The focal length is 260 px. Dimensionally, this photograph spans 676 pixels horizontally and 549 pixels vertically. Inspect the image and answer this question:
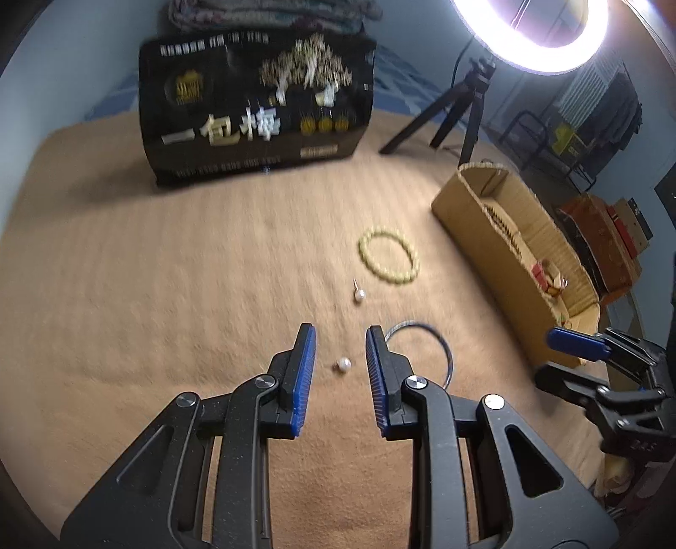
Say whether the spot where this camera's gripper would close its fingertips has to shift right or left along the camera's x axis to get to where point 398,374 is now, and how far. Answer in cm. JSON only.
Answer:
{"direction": "right", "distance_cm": 2.2}

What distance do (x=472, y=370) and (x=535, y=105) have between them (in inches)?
98.44

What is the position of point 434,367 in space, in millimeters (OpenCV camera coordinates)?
(80, 85, 197)

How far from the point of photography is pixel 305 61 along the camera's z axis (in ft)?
0.62

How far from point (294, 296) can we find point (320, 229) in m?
0.07

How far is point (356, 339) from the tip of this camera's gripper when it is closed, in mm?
68

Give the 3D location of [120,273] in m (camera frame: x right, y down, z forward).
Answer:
(-0.183, 0.006, 0.162)

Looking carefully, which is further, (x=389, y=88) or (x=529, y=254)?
(x=389, y=88)

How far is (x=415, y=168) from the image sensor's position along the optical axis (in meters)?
0.34

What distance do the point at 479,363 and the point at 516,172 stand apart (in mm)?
536

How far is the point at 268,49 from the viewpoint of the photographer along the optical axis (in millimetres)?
164

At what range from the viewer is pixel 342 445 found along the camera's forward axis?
5.89 inches

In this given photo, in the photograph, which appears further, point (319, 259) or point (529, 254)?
point (529, 254)

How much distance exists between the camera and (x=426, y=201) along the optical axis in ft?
1.01

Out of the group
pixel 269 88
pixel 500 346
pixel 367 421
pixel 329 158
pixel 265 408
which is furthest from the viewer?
pixel 329 158

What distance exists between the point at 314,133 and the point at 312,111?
24 mm

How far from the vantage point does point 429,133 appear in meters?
0.43

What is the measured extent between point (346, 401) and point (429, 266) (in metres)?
0.15

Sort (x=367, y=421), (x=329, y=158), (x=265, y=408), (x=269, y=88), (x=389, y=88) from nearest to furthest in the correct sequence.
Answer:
1. (x=265, y=408)
2. (x=367, y=421)
3. (x=269, y=88)
4. (x=329, y=158)
5. (x=389, y=88)

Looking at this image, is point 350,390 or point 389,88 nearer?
point 350,390

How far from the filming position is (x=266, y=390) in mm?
73

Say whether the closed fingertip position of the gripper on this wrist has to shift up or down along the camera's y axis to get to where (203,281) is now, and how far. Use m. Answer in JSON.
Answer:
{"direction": "up", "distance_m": 0.023}

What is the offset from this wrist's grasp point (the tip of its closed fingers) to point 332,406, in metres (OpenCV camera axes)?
(-0.004, 0.063, 0.033)

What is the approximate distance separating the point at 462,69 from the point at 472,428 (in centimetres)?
199.1

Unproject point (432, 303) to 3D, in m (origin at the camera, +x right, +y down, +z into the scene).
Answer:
(0.087, 0.034, 0.230)

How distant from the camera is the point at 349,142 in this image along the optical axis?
0.917 feet

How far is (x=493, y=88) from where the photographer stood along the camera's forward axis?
1.36 meters
